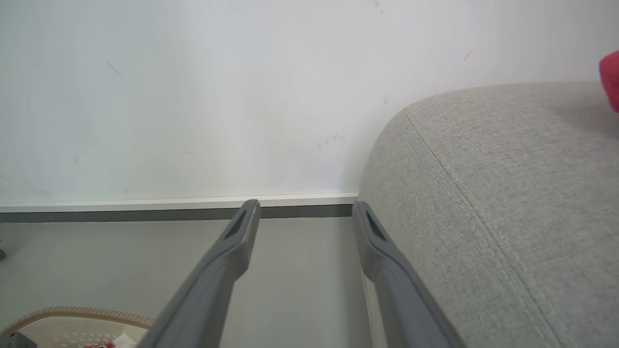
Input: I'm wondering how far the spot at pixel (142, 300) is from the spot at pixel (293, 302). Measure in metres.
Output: They're about 0.293 m apart.
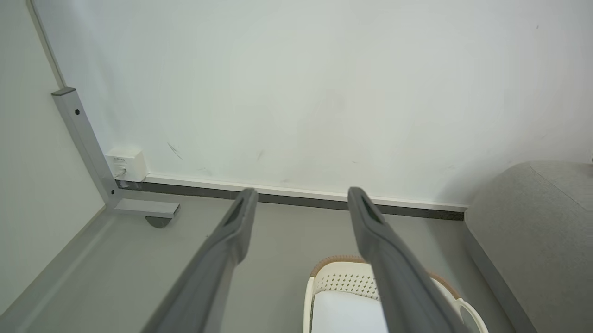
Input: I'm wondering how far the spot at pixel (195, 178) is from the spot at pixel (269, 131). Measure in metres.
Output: They're about 0.314 m apart.
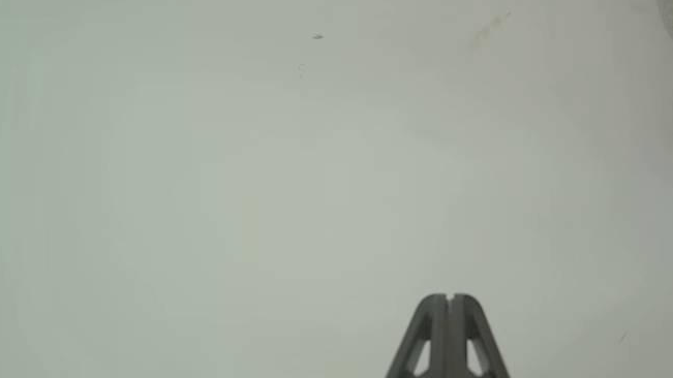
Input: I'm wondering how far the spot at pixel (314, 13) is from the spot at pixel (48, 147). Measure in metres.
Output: They're about 0.321 m apart.
